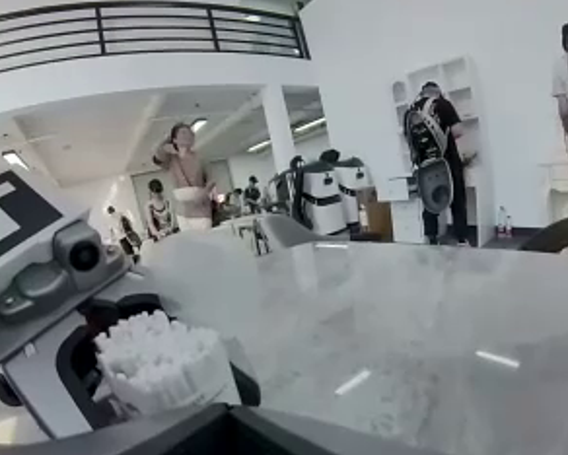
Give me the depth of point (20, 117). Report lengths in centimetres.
257.0cm
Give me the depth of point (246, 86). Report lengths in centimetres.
372.2cm
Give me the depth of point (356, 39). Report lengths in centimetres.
352.4cm
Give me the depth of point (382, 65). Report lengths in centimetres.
334.3cm
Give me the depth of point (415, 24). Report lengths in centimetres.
287.3cm
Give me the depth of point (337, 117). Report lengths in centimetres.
411.3cm
